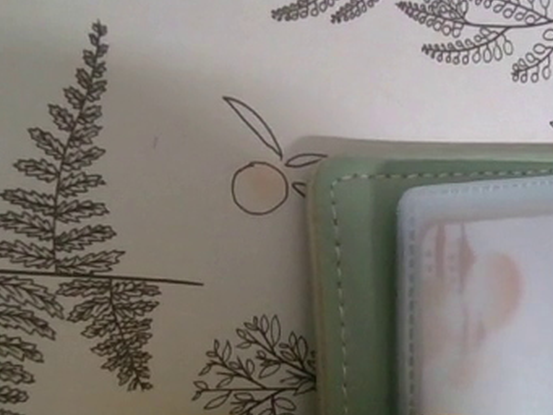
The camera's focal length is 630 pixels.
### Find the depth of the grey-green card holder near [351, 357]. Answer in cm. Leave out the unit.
9.7

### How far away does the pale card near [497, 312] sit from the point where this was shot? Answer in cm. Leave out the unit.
10.3

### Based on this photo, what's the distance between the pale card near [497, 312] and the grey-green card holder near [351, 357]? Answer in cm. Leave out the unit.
2.6

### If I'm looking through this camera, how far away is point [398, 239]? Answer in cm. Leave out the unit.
9.8

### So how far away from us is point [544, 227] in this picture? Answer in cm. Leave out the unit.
10.4

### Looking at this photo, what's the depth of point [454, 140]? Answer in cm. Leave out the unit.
10.4

